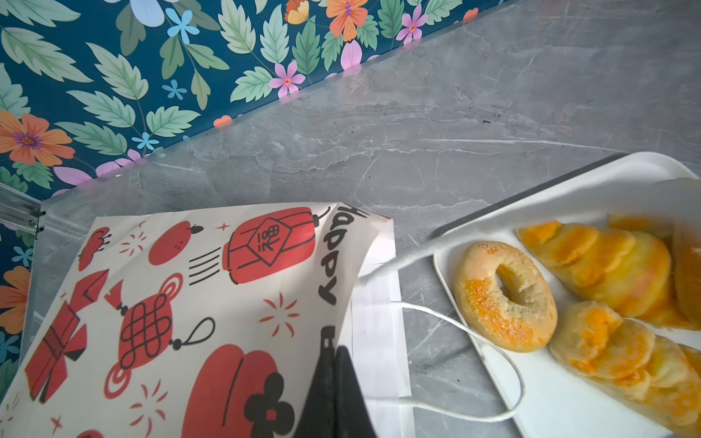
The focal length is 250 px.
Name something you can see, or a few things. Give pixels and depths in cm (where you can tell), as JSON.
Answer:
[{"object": "paper bag", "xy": [190, 303], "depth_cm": 15.5}, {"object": "cord handle", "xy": [468, 330]}]

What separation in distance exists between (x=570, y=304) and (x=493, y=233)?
0.092m

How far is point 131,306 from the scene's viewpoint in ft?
0.549

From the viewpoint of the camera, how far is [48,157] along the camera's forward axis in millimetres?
367

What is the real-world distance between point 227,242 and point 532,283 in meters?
0.267

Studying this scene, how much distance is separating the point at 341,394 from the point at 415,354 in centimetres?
20.8

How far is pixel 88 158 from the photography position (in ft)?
1.283

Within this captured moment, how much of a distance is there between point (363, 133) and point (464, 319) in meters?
0.262

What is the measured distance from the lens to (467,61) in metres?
0.401

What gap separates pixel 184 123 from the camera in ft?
1.339

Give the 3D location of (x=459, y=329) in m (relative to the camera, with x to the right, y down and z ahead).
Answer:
(0.126, 0.102, 0.250)

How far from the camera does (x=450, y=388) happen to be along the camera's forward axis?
9.14 inches

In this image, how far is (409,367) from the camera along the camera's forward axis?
243 mm

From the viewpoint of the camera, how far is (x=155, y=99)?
0.365 meters

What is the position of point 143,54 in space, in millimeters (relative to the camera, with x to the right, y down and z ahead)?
(-253, -208, 322)

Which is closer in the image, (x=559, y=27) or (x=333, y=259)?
(x=333, y=259)

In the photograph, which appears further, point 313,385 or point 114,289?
point 114,289

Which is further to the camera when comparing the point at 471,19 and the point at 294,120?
the point at 471,19
